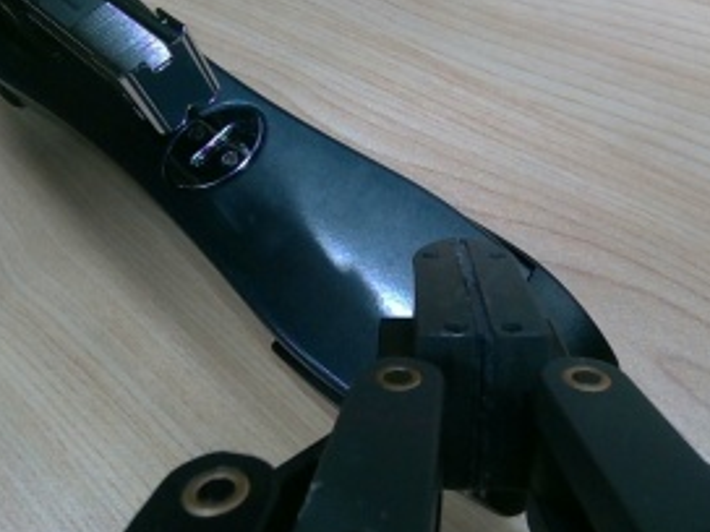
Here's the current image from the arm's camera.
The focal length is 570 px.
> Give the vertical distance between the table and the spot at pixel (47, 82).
1.8 centimetres.
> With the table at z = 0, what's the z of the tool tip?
2.0 centimetres.
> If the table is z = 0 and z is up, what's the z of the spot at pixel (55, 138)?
0.0 centimetres.
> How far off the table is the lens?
12.3 centimetres.
